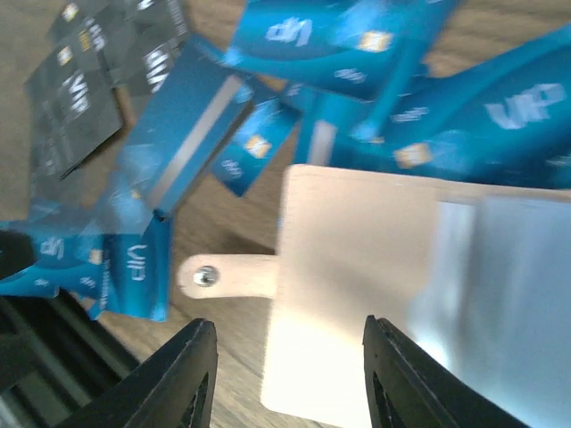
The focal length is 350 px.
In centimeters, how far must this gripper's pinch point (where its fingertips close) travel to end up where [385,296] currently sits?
5.3

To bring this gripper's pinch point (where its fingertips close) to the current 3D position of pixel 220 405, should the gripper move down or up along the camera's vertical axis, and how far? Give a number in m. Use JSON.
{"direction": "down", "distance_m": 0.064}

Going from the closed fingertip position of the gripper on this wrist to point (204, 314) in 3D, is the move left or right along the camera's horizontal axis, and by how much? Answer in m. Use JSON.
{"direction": "left", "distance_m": 0.043}

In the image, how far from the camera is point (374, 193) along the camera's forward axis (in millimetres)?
133

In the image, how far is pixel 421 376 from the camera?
6.3 cm

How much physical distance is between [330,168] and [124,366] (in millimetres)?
175

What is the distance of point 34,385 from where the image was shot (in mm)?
235

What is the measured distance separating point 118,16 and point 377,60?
17.2 cm

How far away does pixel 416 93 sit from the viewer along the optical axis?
0.478 ft

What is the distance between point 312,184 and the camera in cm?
13.6

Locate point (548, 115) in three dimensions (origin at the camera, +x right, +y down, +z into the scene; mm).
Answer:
(97, -36, 126)

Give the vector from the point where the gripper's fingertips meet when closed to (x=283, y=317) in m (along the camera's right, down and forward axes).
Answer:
(-0.002, 0.008, 0.046)

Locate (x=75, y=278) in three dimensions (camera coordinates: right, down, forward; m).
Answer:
(-0.135, 0.042, 0.223)

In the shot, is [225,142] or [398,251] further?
[225,142]

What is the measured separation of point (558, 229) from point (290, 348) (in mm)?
104

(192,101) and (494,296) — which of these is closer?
(494,296)

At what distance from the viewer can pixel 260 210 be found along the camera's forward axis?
0.17 m

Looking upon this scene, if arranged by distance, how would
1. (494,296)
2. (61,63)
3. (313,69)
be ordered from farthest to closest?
(61,63)
(313,69)
(494,296)

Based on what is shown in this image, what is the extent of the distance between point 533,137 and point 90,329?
10.17 inches

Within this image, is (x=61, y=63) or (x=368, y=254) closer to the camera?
(x=368, y=254)

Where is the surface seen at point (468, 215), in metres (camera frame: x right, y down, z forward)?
(0.067, 0.001, 0.126)

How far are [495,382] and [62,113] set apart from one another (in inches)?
11.14

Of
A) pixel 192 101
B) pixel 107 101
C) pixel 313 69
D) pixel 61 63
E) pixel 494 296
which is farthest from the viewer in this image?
pixel 61 63

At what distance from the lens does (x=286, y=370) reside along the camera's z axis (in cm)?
14.2

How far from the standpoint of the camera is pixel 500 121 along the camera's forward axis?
13.2 cm

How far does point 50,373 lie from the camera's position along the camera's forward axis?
0.23 metres

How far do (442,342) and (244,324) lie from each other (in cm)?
9.1
